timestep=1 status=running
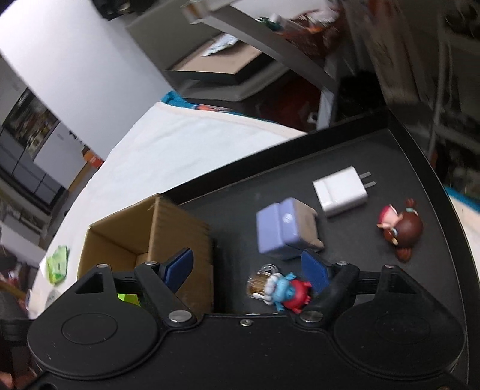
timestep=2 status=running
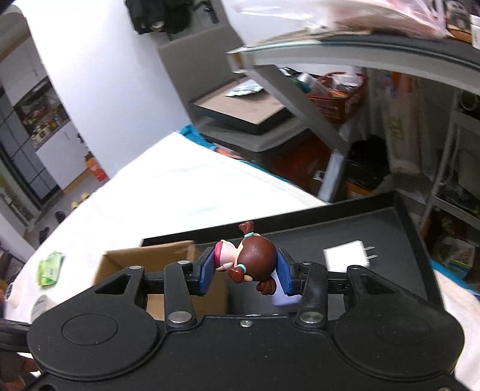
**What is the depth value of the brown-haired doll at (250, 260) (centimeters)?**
11.6

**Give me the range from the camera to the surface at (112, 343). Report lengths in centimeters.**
3.9

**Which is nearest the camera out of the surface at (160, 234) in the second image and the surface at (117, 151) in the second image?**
surface at (160, 234) in the second image

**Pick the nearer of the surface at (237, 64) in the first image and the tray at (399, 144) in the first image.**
tray at (399, 144) in the first image

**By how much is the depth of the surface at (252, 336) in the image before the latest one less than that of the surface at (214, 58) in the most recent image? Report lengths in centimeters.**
75.3

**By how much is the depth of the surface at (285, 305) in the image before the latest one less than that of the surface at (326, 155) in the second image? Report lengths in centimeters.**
58.1

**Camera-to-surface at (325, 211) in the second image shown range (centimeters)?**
28.4

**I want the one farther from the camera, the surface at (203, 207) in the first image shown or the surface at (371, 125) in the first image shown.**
surface at (203, 207) in the first image shown

